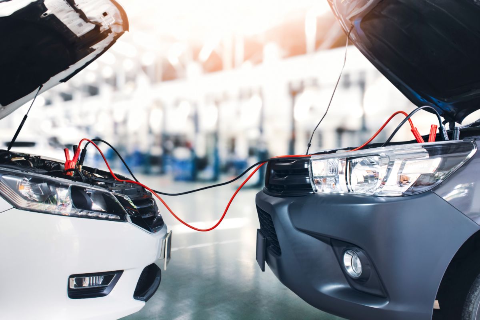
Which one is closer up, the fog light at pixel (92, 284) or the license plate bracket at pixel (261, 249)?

the fog light

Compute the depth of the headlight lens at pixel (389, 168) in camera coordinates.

106.6 centimetres

